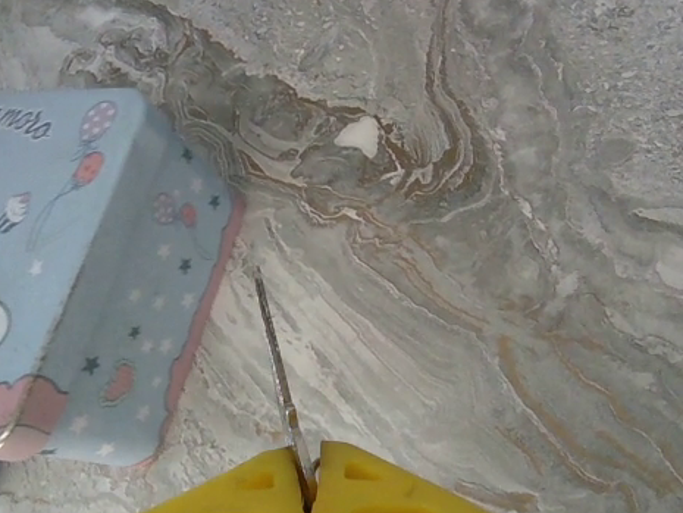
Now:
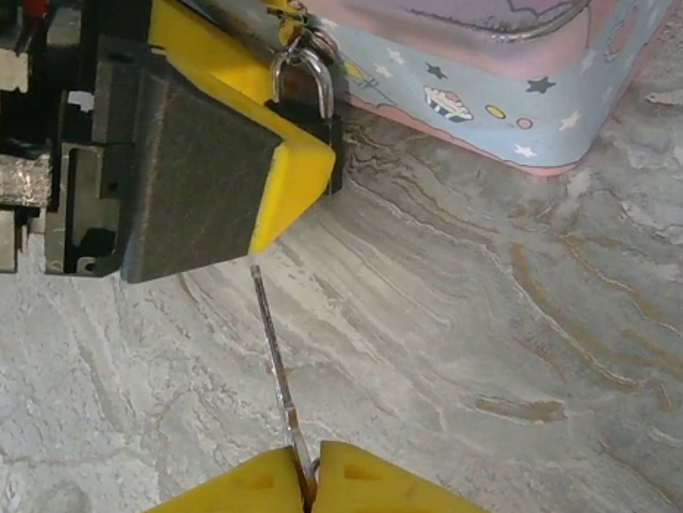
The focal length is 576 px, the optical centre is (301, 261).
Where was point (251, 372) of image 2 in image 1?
[241, 432]
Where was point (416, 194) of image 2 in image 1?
[414, 277]
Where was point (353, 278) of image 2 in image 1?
[347, 351]
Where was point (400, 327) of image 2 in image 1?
[388, 403]
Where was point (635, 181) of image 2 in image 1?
[619, 289]
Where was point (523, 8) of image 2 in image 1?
moved
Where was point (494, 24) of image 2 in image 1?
moved
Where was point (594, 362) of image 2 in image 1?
[568, 459]
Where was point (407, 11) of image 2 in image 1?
moved
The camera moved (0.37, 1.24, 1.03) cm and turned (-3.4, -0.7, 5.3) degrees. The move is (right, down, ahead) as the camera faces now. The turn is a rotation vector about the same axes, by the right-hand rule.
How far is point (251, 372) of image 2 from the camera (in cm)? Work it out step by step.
In image 1: (241, 432)
Lens distortion: small
Without the rotation = (241, 432) rotated by (3.4, 0.7, -5.3) degrees = (263, 400)
Parallax in y = 400 - 372 = 28 px
Pixels from centre = 400 - 261 = 139 px
Depth = (focal length × move down - pixels from centre × move ahead) / parallax = (576 × 1.24 - 139 × 1.03) / 28 = (714.24 - 143.17) / 28 = 571.07 / 28 = 20.4 cm
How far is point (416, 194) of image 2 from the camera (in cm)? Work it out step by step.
In image 1: (414, 277)
Lens distortion: small
Without the rotation = (414, 277) rotated by (3.4, 0.7, -5.3) degrees = (421, 232)
Parallax in y = 232 - 194 = 38 px
Pixels from centre = 232 - 261 = -29 px
Depth = (focal length × move down - pixels from centre × move ahead) / parallax = (576 × 1.24 - (-29) × 1.03) / 38 = (714.24 - (-29.87)) / 38 = 744.11 / 38 = 19.6 cm
